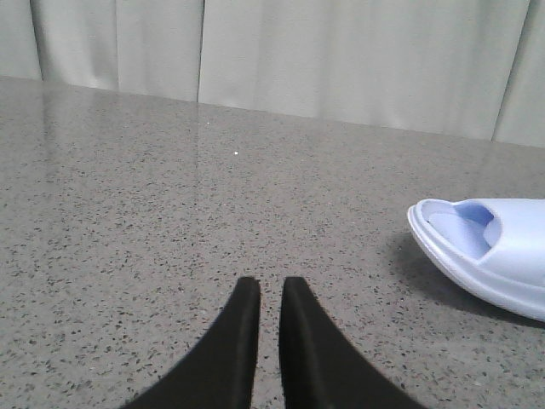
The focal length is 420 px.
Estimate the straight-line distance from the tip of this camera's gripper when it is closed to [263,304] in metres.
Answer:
0.13

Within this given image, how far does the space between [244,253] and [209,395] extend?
22.0cm

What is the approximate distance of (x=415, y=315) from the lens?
0.805ft

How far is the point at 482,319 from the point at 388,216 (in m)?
0.12

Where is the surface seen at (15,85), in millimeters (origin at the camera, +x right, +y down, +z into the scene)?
(-366, -145, 603)

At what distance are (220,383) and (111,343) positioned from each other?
15.9 cm

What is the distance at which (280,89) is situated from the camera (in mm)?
610

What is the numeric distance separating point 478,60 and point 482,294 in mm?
438

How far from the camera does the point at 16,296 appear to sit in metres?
0.22

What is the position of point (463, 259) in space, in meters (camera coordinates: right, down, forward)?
(0.111, 0.042, 0.246)

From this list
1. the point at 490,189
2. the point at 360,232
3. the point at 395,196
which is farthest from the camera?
the point at 490,189

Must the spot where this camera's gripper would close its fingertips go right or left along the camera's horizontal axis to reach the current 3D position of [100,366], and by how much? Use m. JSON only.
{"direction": "left", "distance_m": 0.077}

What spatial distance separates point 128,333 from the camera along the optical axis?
0.685ft

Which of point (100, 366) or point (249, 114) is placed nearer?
point (100, 366)

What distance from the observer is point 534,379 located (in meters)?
0.21

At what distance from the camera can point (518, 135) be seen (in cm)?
61.5

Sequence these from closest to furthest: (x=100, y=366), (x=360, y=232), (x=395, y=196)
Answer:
(x=100, y=366) → (x=360, y=232) → (x=395, y=196)

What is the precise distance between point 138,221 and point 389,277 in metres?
0.18

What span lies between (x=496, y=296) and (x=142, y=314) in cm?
19.7

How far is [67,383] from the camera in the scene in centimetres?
18.0

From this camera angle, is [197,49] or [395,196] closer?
[395,196]

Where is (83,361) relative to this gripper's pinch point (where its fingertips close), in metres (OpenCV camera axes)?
(-0.085, 0.046, 0.075)

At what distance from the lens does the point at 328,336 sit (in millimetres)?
83

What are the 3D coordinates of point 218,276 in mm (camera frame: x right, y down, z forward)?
(-33, 54, 257)

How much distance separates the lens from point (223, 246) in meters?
0.29

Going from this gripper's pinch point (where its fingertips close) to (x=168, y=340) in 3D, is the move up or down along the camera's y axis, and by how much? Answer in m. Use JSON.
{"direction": "down", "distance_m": 0.042}
